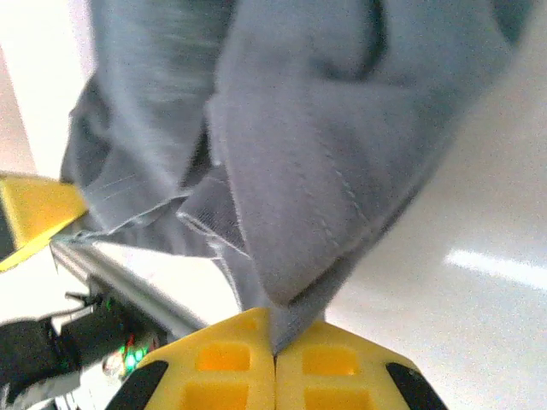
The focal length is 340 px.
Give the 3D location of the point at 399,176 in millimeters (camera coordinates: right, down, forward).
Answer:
(35, -8, 93)

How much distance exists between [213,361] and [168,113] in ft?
0.359

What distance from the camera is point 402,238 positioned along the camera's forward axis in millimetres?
138

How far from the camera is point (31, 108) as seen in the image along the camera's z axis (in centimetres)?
46.2

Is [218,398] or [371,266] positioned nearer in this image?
[218,398]

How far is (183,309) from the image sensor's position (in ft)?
0.990

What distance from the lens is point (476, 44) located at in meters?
0.095

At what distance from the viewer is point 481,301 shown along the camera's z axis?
0.406ft

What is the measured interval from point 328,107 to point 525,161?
0.211ft

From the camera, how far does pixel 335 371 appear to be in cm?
7.3

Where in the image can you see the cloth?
[316,162]

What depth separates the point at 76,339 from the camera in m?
0.363

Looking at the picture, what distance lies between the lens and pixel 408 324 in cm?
14.8

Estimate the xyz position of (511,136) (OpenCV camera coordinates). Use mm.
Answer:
(75, -21, 104)

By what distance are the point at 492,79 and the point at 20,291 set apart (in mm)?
751

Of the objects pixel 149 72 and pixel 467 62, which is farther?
pixel 149 72

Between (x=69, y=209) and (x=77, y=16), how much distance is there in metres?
0.203

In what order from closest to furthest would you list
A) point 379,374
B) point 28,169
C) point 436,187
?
point 379,374 < point 436,187 < point 28,169
